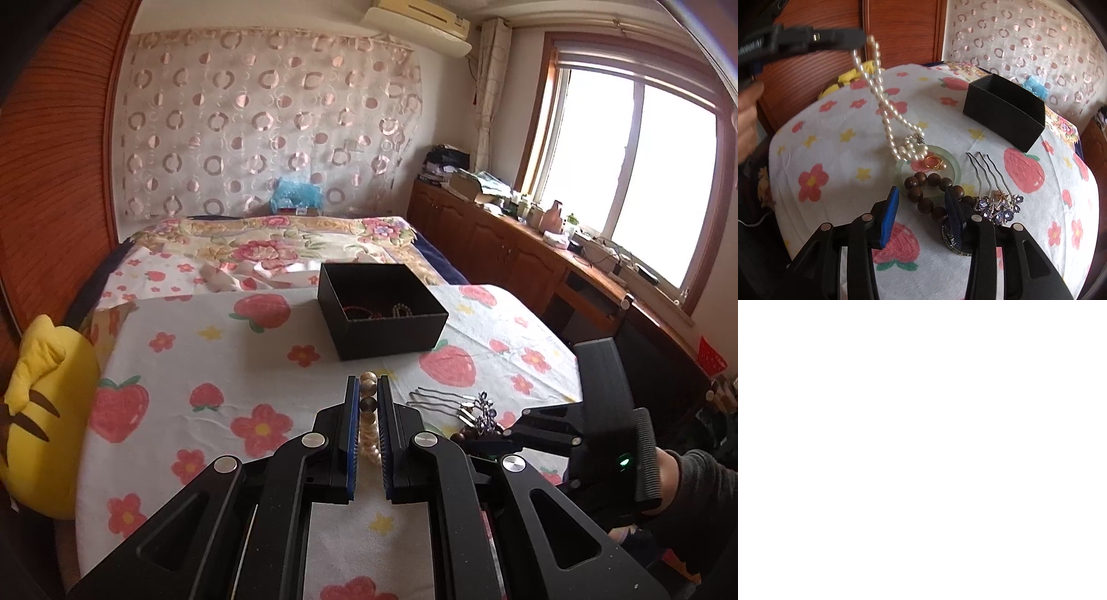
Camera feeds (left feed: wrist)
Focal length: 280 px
(1) Measure the spot at 338,94 to the spot at 200,171, straight line. (Unit: m)
Solution: 1.11
(2) What's the depth of the spot at 506,196 in this frame, in m?
Solution: 1.64
(3) Identify the one closer to the camera: the spot at 449,181 or the spot at 526,282.
Solution: spot at 526,282
(4) Tell me the distance between the spot at 506,196 and the spot at 449,181. (Unit: m)
Solution: 0.44
(5) how far away is the spot at 200,171 from the camera in this shot
(Unit: m)
Solution: 1.52
(6) Camera-wise, the spot at 338,94 or the spot at 142,370, which is closer?
Solution: spot at 142,370
(7) what depth is the spot at 193,186 at
(Unit: m)
Solution: 1.55
